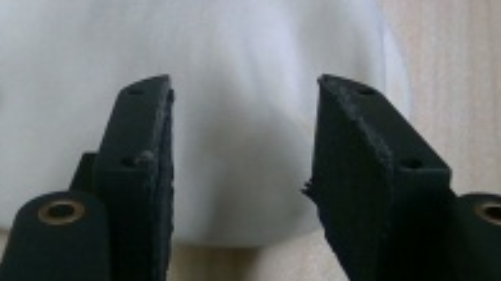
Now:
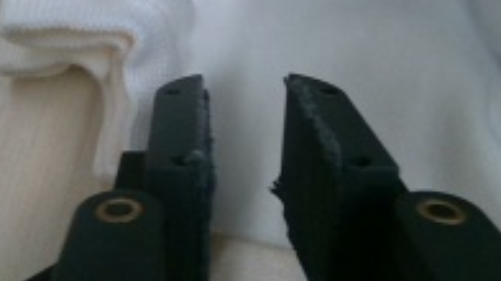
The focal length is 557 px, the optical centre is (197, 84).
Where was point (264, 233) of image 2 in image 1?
hidden
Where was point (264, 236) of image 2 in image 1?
hidden
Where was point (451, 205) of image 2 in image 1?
on the gripper
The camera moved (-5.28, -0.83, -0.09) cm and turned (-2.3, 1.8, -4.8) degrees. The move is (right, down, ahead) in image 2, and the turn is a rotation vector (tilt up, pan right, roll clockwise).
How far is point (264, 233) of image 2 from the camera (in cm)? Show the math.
Match in image 1: hidden, so can't triangulate
Estimated depth ≈ 12.5 cm
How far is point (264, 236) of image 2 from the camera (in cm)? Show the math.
Match in image 1: hidden, so can't triangulate
Estimated depth ≈ 12.5 cm
